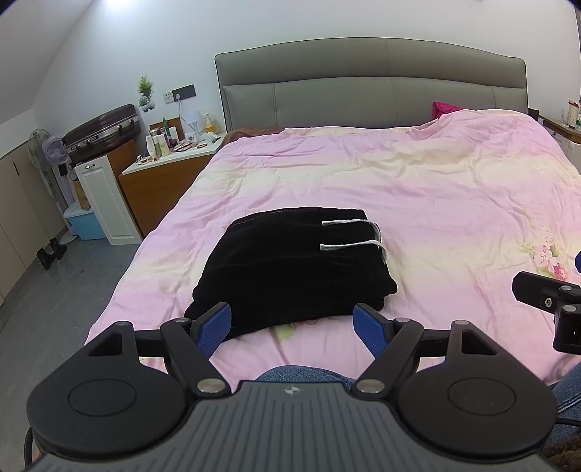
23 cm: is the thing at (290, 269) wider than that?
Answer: yes
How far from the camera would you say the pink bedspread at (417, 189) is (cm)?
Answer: Roughly 73 cm from the viewpoint.
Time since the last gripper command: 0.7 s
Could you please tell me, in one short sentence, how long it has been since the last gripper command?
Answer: It has been 0.7 seconds since the last gripper command.
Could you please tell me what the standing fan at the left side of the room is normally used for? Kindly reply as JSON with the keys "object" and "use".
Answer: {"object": "standing fan", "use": "moving air to cool a room"}
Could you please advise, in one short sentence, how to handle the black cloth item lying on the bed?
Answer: Grip a fold of the fabric gently and lift it slowly so that it doesn't drag the bedding along.
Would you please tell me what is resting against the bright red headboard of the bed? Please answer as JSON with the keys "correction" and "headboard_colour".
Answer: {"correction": "The headboard is not bright red; it is grey.", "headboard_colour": "grey"}
